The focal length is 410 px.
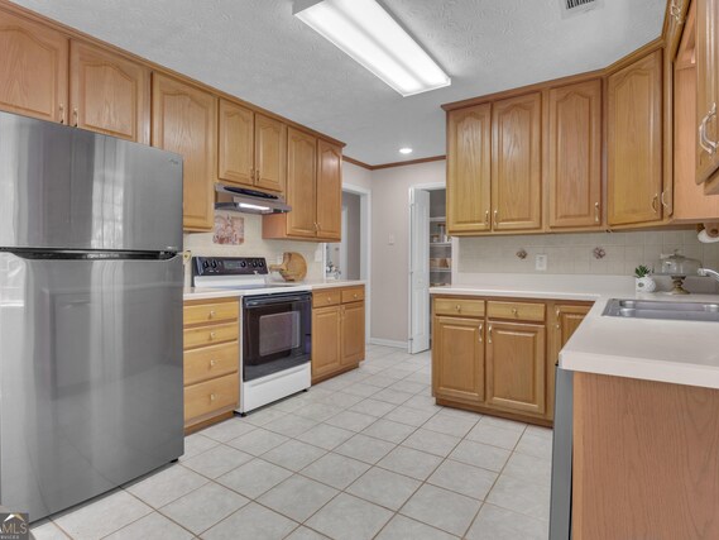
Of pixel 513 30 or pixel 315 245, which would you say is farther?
pixel 315 245

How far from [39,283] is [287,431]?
1.64 meters

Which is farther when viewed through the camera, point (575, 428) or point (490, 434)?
point (490, 434)

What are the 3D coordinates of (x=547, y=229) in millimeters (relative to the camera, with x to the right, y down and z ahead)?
(1387, -298, 3021)

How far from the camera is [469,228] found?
3.31m

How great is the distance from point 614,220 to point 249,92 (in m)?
2.76

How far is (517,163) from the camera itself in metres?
3.10

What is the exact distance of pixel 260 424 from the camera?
2.78 metres

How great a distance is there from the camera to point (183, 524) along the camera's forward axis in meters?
1.72

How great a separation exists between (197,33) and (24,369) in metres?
1.90

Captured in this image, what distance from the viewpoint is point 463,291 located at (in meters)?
3.02

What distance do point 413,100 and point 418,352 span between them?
3.00 m

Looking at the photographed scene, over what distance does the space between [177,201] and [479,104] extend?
2.38 metres

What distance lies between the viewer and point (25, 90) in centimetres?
206

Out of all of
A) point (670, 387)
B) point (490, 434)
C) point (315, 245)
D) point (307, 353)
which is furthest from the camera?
point (315, 245)

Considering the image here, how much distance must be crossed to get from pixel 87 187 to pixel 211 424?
172 cm

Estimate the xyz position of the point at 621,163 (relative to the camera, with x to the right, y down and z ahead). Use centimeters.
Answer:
(170, -69, 268)

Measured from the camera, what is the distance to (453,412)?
3.03m

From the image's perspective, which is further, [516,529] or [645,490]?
[516,529]

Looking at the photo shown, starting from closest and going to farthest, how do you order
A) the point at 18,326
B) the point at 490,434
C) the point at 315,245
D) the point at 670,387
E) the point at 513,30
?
the point at 670,387 → the point at 18,326 → the point at 513,30 → the point at 490,434 → the point at 315,245

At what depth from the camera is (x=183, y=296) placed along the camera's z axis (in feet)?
7.94

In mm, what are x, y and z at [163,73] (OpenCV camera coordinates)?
(-1309, -1307, 2686)

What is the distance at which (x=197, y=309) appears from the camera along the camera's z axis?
2.58 metres
